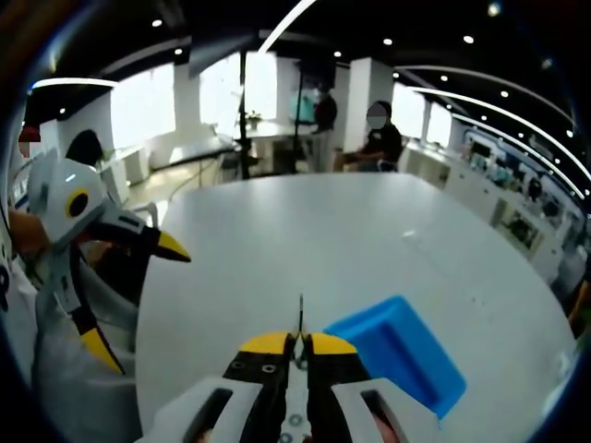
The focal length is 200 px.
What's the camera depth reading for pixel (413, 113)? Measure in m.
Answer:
3.47 m
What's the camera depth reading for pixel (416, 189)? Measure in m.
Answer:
0.73 m
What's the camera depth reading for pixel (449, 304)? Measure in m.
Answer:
0.27 m
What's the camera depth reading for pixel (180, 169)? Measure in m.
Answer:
3.07 m
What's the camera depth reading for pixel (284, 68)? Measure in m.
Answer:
2.72 m
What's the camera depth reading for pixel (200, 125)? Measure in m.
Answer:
2.92 m
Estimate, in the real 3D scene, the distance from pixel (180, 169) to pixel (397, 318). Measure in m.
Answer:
3.94 m
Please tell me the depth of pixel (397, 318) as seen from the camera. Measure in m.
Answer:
0.23 m
